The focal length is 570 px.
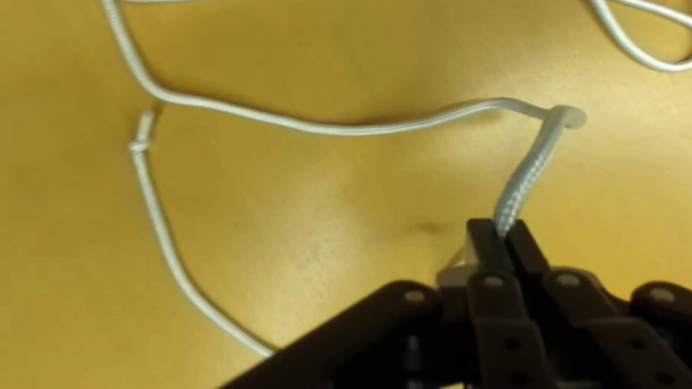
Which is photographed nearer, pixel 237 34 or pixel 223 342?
pixel 237 34

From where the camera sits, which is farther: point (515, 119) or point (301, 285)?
point (301, 285)

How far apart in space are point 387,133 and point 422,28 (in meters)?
0.067

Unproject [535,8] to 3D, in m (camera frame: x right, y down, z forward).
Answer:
(0.115, -0.113, 0.332)

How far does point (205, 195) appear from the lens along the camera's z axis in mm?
368

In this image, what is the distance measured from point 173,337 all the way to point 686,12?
0.383 m

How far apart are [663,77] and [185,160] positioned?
11.87 inches

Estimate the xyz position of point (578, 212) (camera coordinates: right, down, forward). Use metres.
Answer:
(0.147, 0.012, 0.349)

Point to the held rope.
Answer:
(347, 130)

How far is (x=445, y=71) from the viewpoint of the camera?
34.2 cm

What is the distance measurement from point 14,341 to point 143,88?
189 mm

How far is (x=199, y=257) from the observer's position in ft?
1.229

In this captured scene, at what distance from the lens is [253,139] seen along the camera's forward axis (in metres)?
0.359

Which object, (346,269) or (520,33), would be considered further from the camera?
(346,269)

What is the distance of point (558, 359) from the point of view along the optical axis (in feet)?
0.391

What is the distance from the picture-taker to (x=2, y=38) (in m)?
0.362

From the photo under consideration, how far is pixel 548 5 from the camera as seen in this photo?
0.331 meters

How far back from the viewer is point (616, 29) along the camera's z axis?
32.5 centimetres
